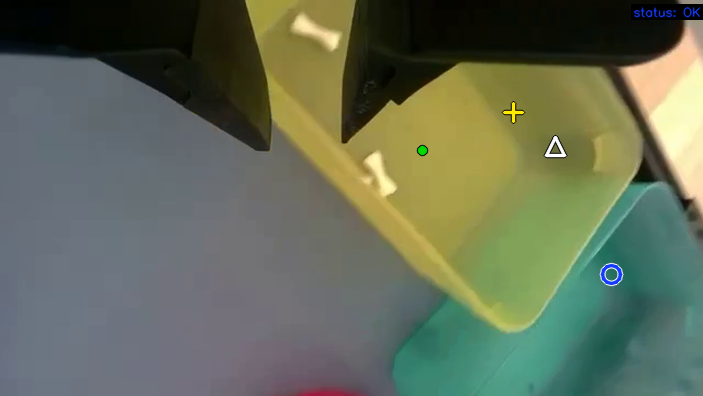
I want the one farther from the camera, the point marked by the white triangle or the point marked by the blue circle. the point marked by the blue circle
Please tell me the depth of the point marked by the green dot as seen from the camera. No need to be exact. about 8 inches
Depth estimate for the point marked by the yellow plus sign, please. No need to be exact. about 9 inches
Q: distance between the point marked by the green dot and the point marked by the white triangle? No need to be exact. about 3 inches
